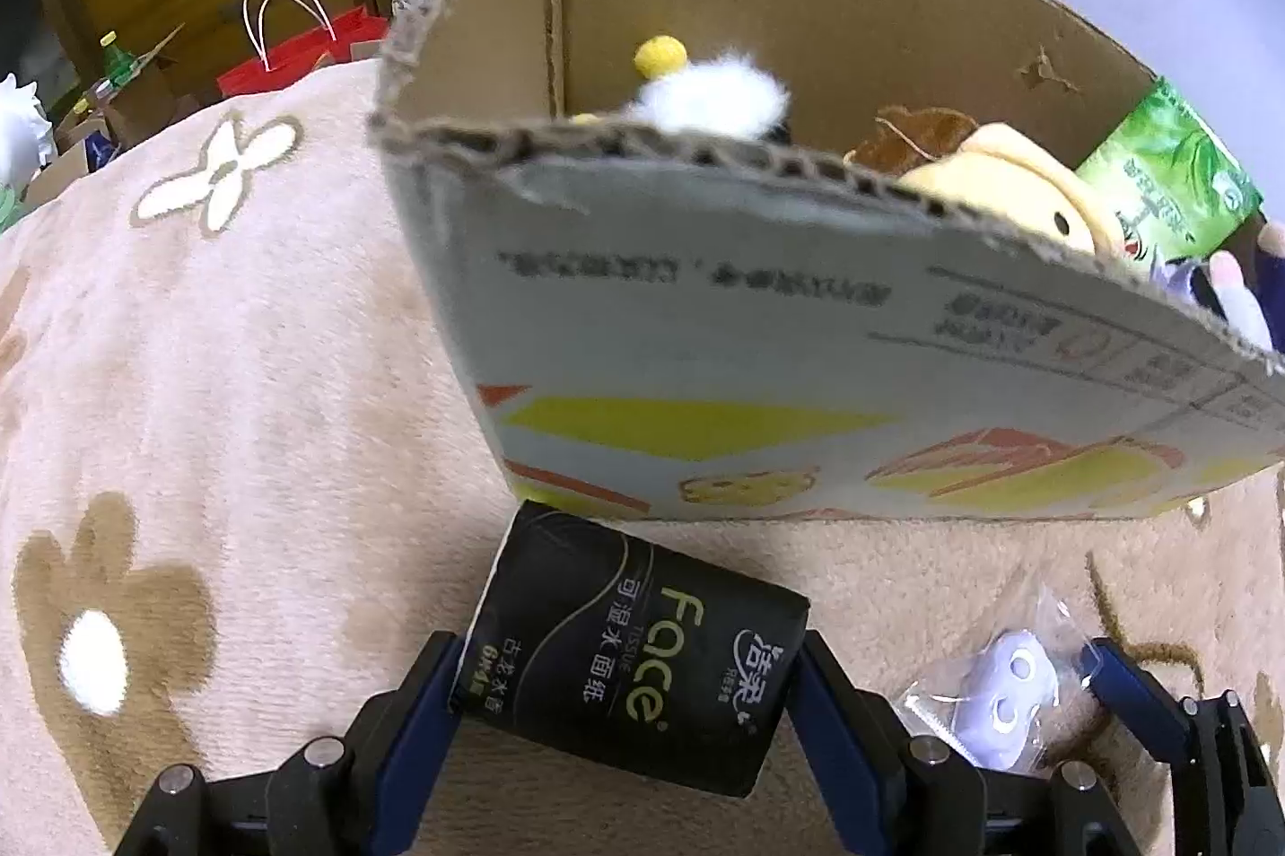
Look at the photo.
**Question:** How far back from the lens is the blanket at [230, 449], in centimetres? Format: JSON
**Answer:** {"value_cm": 13.3}

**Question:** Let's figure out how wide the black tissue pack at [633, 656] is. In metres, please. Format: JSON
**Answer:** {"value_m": 0.043}

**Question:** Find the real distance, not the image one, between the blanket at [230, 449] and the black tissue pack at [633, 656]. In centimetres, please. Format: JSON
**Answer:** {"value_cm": 13.1}

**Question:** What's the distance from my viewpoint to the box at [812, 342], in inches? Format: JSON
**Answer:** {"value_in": 2.1}

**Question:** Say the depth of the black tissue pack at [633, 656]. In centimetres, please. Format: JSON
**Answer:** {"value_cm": 9.8}

